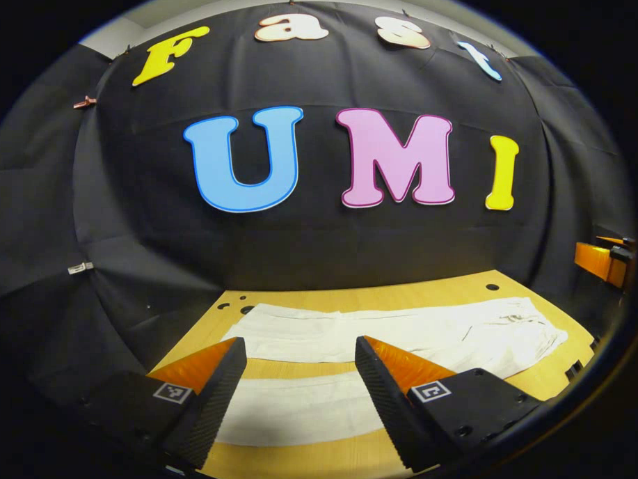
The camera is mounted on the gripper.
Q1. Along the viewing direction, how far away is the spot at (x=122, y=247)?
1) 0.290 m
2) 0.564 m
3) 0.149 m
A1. 2

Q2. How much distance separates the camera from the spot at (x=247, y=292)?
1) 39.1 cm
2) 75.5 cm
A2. 2

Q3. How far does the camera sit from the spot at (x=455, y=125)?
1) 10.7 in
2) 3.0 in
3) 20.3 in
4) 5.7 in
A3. 3

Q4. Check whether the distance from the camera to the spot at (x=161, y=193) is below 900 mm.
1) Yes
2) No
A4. 1

